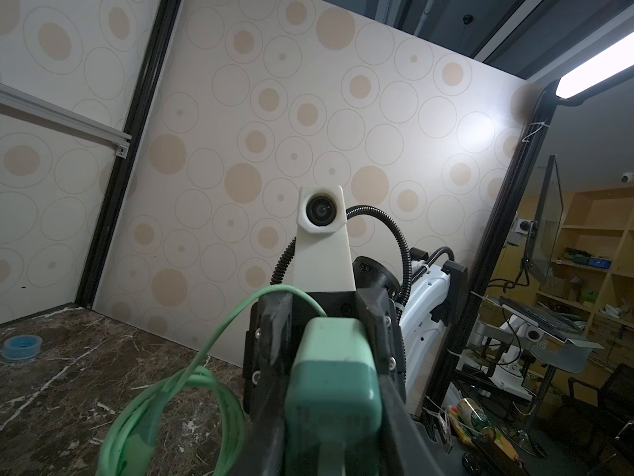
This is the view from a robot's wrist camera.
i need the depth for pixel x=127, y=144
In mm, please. 727mm
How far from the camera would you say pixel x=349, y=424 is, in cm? 7.1cm
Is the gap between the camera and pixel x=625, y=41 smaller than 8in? Nope
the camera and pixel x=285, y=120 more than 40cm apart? Yep
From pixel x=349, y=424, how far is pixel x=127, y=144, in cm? 87.3cm
